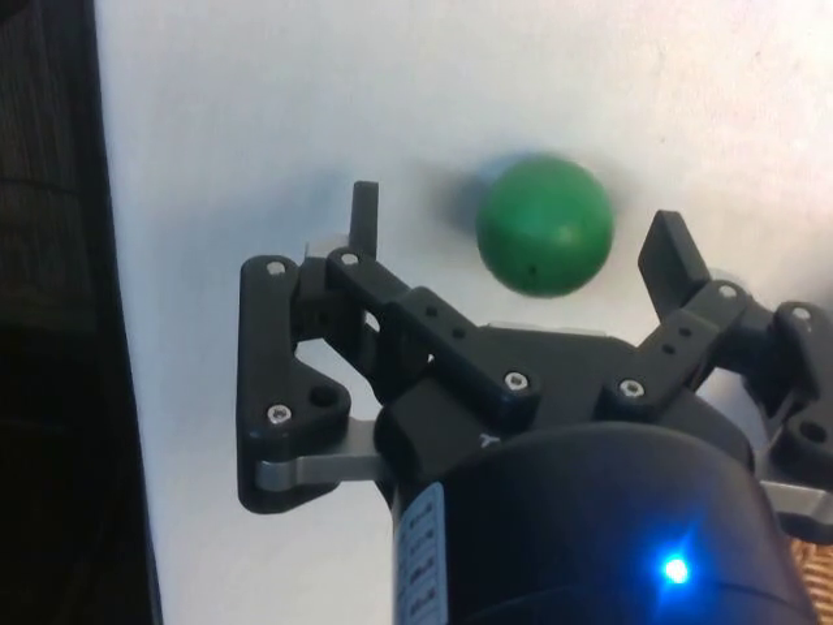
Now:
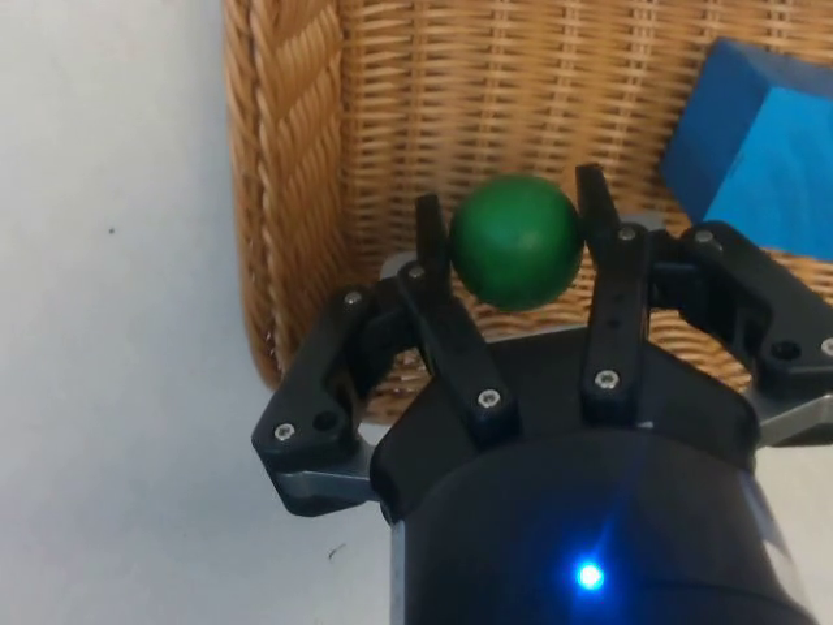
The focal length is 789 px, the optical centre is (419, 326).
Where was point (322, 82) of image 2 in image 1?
out of view
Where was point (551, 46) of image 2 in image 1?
out of view
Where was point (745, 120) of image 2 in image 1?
out of view
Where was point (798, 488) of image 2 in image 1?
out of view
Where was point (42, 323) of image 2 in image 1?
hidden
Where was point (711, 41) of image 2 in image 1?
out of view
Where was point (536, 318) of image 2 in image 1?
out of view
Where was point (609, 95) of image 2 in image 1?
out of view
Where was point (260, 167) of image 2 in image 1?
out of view
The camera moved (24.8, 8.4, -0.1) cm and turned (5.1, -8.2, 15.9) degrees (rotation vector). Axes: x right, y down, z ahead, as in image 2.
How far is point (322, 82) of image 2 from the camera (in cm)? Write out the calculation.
Match in image 1: out of view, so can't triangulate
Depth by eye: about 26.6 cm
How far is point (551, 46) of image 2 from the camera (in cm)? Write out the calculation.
Match in image 1: out of view, so can't triangulate
Depth by eye: about 27.5 cm
